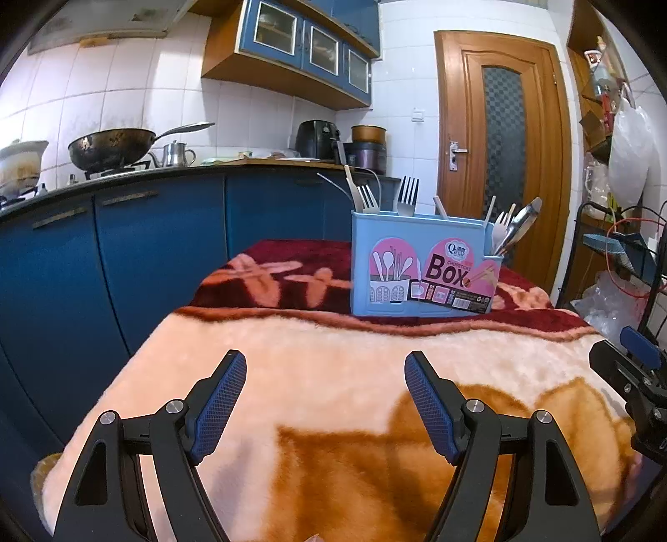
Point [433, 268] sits 10.2in from the camera.
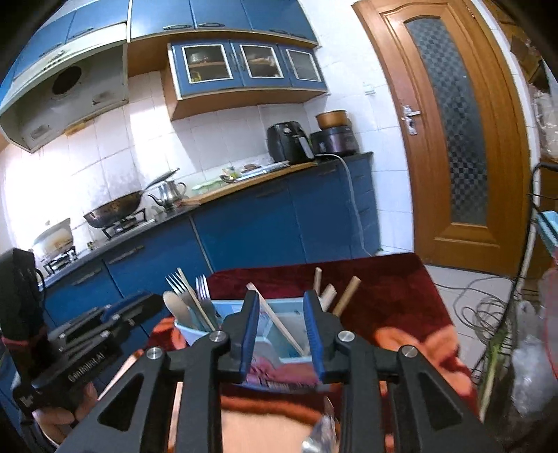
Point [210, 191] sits 37.0in from the camera.
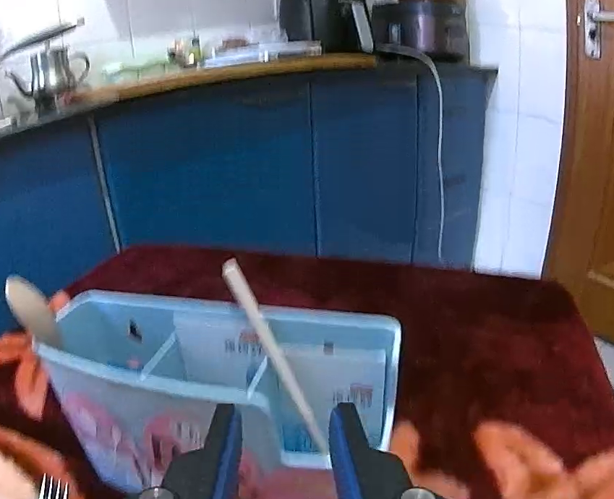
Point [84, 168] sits 26.9in from the camera.
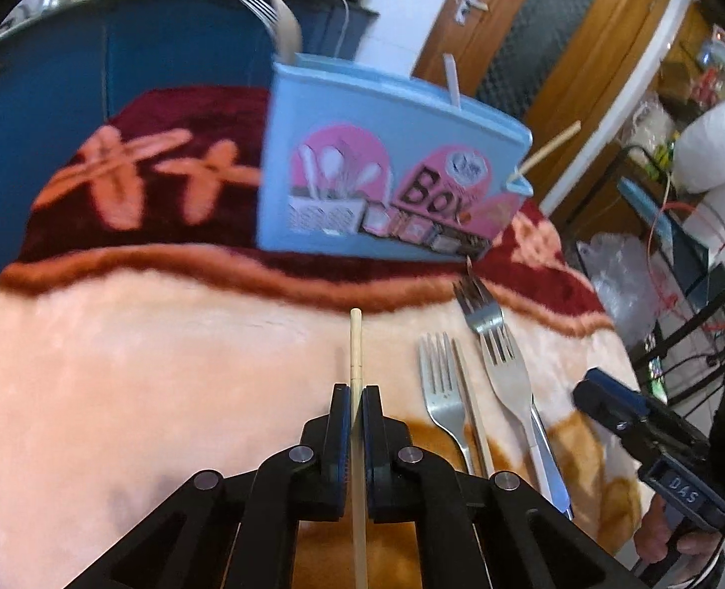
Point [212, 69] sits 21.9in from the camera.
